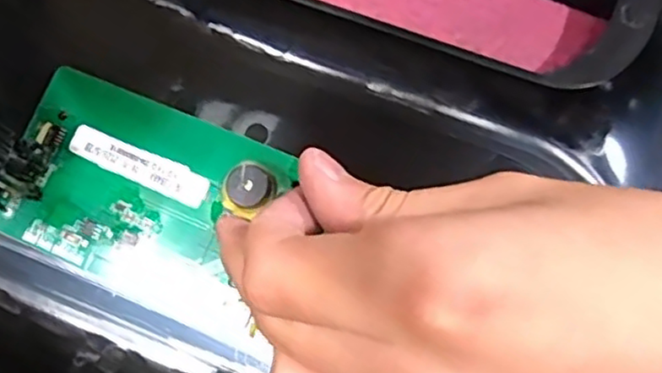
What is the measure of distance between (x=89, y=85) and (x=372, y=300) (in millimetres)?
142

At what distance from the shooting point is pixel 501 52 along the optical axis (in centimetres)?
23.1

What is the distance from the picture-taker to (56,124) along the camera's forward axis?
0.720ft

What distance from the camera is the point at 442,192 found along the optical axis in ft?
0.552

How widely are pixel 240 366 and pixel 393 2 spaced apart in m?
0.133

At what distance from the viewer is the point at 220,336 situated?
8.30 inches

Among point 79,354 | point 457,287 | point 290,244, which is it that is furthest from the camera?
point 79,354

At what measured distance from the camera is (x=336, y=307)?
0.138 meters

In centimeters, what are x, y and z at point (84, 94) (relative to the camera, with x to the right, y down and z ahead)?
(-8.5, -3.2, 22.3)

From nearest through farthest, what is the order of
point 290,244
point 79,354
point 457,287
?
point 457,287 < point 290,244 < point 79,354

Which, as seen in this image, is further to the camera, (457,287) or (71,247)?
(71,247)

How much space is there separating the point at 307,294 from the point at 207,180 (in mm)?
86

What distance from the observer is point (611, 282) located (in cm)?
13.2

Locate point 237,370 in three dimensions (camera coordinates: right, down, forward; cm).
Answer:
(-2.9, 5.7, 20.9)

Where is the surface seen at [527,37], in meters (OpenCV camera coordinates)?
(0.067, -0.051, 0.231)

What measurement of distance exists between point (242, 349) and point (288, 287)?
7.2cm

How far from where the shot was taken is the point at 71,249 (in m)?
0.215

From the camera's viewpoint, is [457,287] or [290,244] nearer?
[457,287]

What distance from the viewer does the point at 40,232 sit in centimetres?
21.4

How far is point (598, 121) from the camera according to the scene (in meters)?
0.221

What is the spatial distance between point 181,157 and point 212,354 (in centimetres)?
6.4

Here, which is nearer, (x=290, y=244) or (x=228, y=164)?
(x=290, y=244)

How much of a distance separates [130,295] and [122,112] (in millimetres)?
62
